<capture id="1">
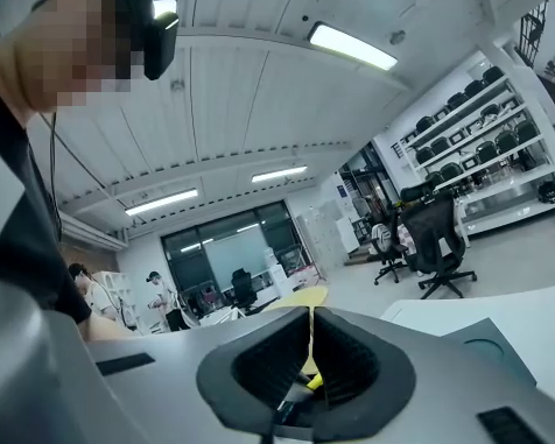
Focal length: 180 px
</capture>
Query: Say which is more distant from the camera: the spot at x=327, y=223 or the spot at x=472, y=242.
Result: spot at x=327, y=223
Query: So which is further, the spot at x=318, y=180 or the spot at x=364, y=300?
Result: spot at x=318, y=180
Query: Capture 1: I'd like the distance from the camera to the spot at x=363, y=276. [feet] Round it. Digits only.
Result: 10
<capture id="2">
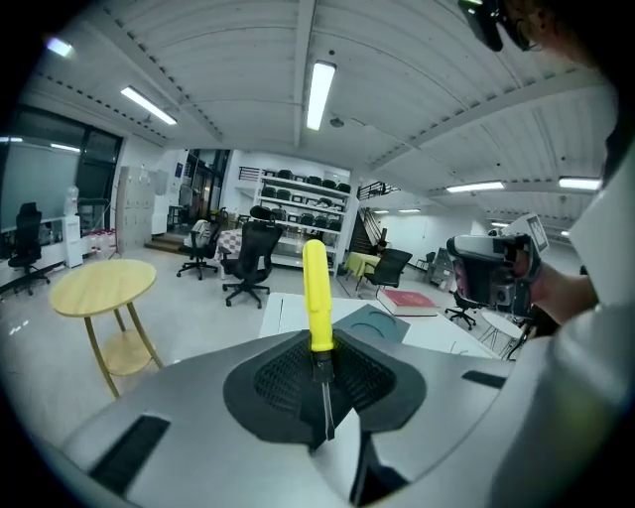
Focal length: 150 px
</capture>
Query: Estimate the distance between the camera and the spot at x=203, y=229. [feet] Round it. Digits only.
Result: 6
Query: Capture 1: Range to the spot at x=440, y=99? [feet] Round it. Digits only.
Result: 11
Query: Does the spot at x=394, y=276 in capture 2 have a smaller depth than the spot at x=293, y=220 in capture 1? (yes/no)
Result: yes
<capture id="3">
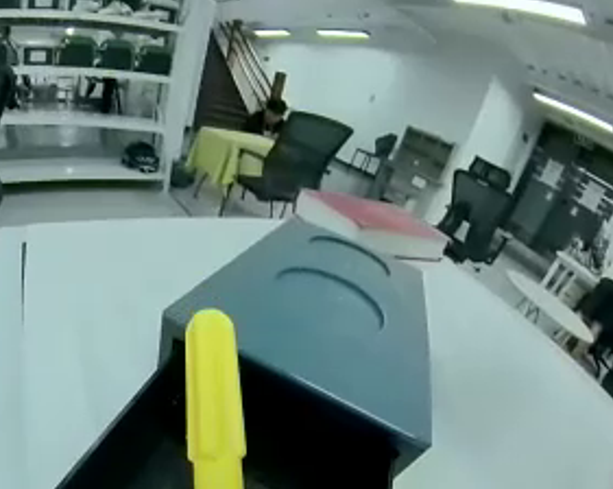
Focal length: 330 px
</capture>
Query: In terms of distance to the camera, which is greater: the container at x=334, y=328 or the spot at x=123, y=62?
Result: spot at x=123, y=62
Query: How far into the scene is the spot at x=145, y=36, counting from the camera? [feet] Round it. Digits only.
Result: 9
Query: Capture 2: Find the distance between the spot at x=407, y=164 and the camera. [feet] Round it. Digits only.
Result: 9
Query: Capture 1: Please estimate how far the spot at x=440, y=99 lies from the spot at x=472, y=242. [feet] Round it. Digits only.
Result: 16
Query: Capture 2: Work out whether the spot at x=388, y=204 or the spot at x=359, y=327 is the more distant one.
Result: spot at x=388, y=204
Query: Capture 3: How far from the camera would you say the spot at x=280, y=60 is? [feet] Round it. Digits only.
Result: 23
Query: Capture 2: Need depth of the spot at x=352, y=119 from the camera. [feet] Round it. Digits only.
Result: 6
